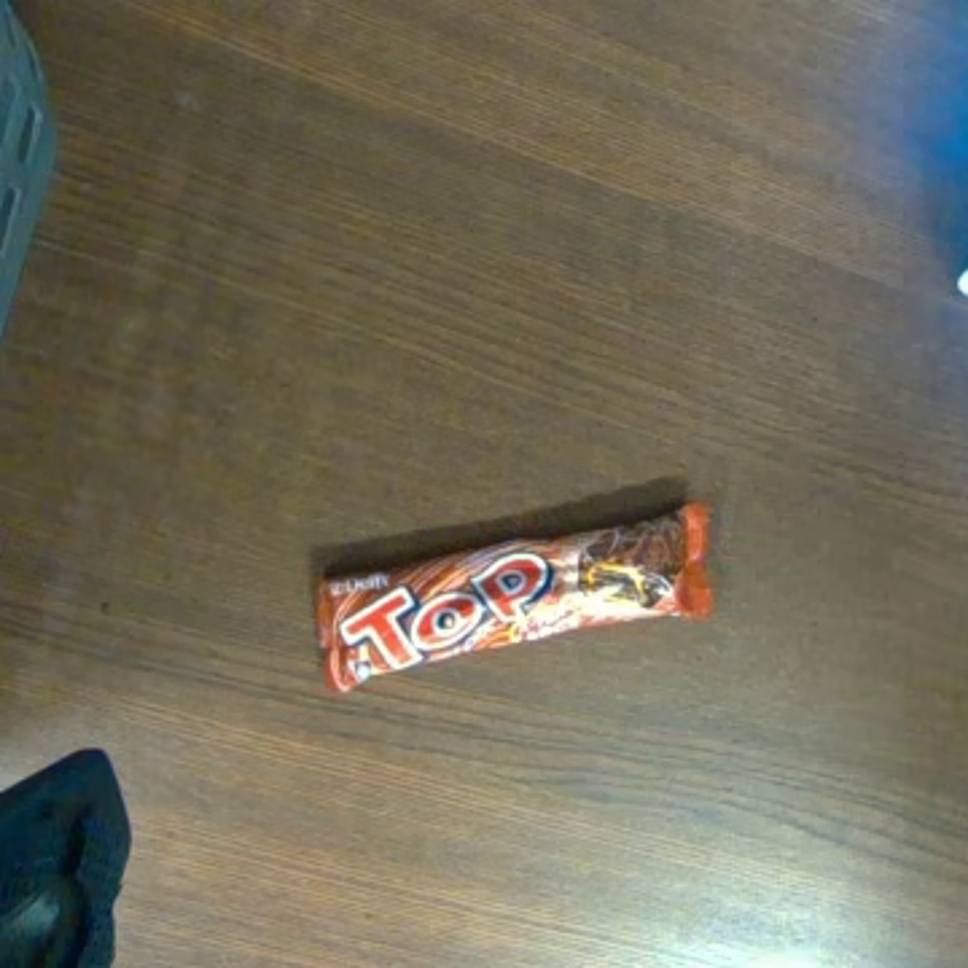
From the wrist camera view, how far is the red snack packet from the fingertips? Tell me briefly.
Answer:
Close to 11.4 inches.
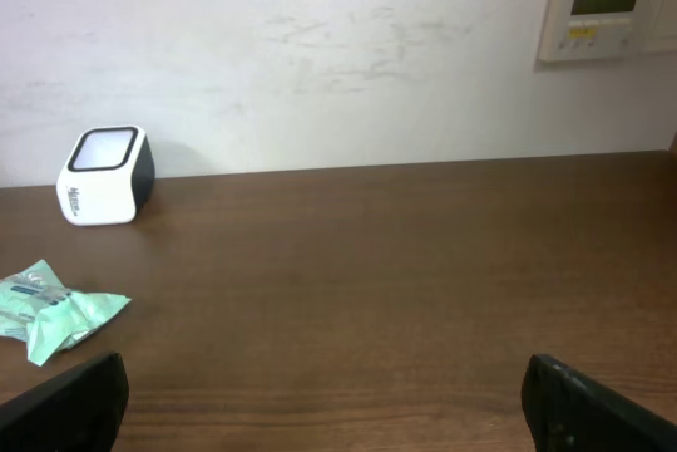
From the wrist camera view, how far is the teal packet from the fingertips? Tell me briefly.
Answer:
Close to 13.1 inches.
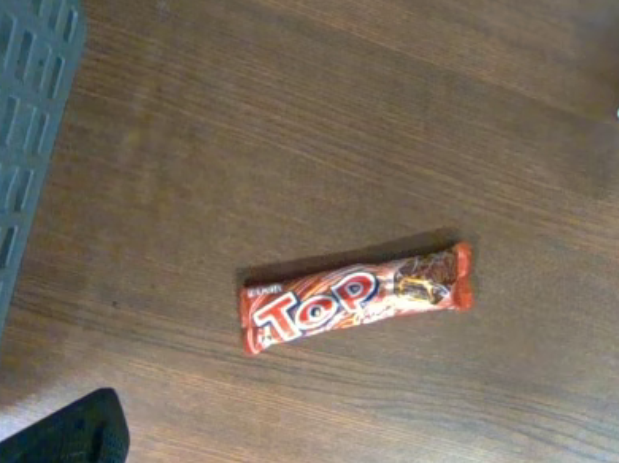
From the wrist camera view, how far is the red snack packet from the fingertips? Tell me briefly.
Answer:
Close to 11.4 inches.
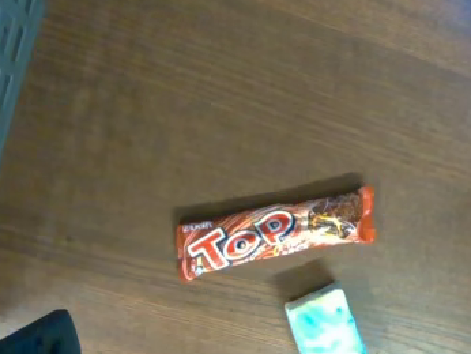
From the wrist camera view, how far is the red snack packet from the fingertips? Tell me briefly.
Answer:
Close to 11.4 inches.
